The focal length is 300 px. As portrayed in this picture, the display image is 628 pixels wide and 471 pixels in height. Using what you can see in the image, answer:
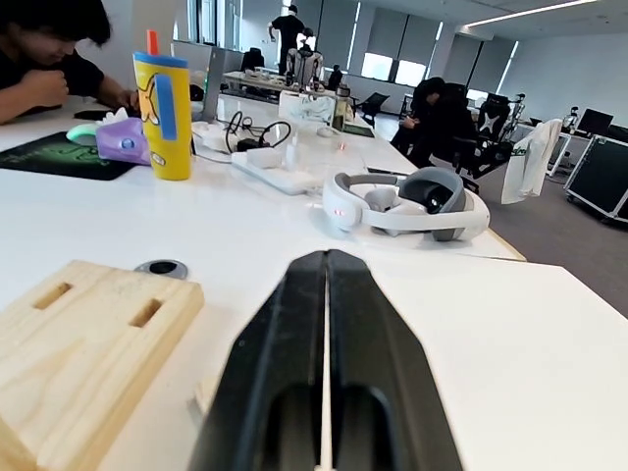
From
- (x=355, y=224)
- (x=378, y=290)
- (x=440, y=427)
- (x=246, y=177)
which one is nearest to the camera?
(x=440, y=427)

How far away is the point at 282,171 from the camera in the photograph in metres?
0.677

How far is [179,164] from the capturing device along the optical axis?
588mm

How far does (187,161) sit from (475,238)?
588mm

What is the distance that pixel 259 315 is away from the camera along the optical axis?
0.067 meters

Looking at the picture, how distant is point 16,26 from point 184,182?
2.119ft

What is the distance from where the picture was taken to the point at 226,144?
0.806 m

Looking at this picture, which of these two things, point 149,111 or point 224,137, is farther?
point 224,137

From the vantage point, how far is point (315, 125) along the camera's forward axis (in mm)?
1469

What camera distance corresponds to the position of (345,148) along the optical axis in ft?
3.636

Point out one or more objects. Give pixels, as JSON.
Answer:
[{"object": "board", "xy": [82, 329]}]

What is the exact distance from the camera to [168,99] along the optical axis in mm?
511

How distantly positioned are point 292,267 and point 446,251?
0.490 m

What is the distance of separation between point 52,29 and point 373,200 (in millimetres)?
919

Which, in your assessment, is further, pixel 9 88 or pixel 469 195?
pixel 9 88

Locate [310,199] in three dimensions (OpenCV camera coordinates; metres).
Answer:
(-0.017, -0.107, 0.632)

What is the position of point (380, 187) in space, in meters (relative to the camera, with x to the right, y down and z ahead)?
(0.125, -0.126, 0.605)

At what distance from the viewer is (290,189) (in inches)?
24.76
